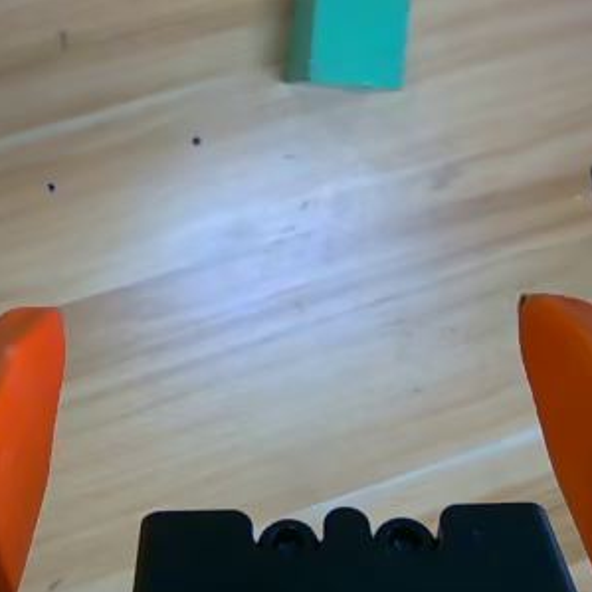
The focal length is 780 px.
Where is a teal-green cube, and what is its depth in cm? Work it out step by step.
Location: (351, 32)
Edge pixels: (294, 26), (406, 41)
Size in the image = sqrt((406 - 294)^2 + (41 - 26)^2) = 113 px
True size ≈ 4.6 cm
Depth = focal length * true size / size in the image = 780 * 4.6 / 113 = 31.8 cm
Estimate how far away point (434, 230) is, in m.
0.381
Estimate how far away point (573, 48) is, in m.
0.373
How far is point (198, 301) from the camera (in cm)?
36.6
